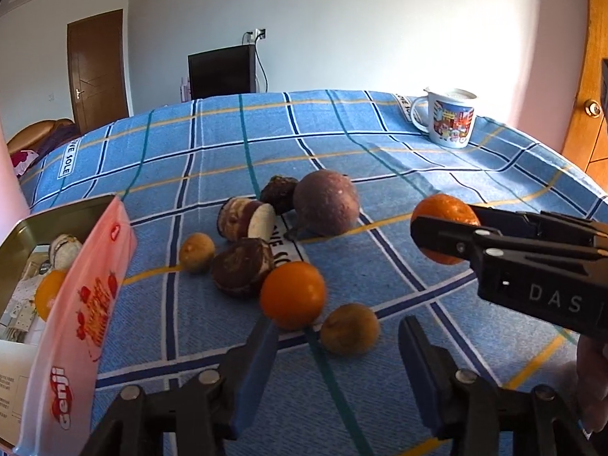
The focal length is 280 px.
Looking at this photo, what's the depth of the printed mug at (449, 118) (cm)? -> Around 39.7 cm.
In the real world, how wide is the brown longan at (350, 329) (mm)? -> Around 29 mm.
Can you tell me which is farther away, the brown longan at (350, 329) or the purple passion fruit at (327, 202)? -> The purple passion fruit.
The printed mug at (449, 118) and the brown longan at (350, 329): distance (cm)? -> Around 41.2 cm.
